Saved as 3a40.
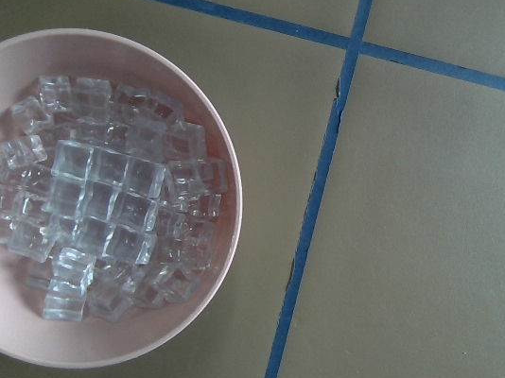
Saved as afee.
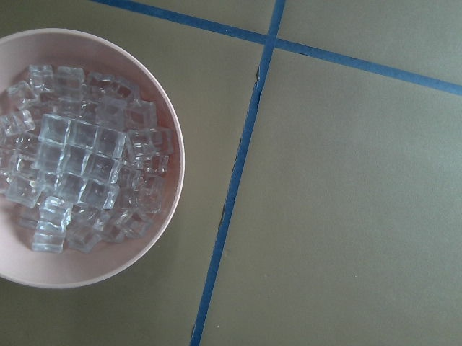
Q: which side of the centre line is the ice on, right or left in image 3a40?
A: Left
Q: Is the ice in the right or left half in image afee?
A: Left
